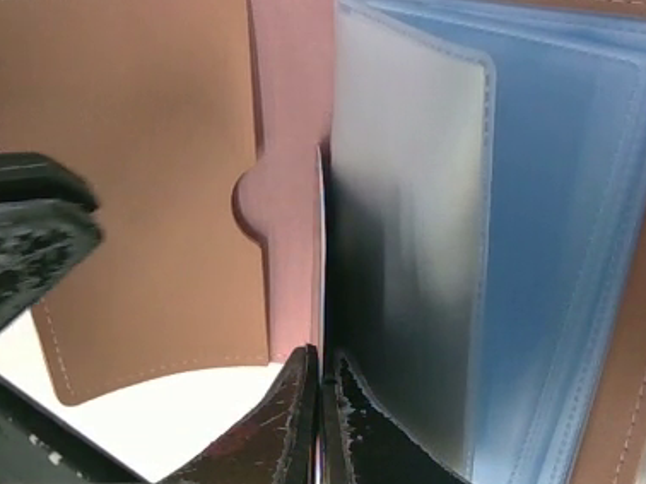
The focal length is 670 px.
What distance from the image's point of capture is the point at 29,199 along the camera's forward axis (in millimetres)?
103

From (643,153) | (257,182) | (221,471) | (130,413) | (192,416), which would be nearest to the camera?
(221,471)

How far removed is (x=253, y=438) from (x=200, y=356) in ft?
0.308

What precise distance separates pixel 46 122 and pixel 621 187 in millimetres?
113

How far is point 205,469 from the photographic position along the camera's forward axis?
0.080 m

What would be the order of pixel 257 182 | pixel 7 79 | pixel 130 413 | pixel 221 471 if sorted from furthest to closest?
pixel 130 413
pixel 257 182
pixel 7 79
pixel 221 471

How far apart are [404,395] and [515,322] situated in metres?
0.025

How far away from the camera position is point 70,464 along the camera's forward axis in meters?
0.310

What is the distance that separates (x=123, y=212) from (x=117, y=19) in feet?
0.140

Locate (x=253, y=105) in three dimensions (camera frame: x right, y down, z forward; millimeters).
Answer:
(-16, -31, 155)

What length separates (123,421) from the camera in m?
0.268

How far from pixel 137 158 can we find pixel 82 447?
0.197 metres

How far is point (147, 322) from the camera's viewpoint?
0.563 feet

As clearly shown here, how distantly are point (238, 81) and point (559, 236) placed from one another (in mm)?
79

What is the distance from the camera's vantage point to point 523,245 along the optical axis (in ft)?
0.381

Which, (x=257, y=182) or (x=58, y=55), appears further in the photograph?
(x=257, y=182)

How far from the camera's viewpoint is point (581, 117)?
0.108 metres

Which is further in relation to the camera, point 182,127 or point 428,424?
point 182,127

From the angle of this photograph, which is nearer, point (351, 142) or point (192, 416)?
point (351, 142)

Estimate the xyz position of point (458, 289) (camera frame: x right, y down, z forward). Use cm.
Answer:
(2.2, 0.8, 10.7)

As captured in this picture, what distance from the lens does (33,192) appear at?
0.339 feet

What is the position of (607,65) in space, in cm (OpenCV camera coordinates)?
(4.5, -2.8, 10.5)

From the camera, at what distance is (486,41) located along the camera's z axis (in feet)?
0.382
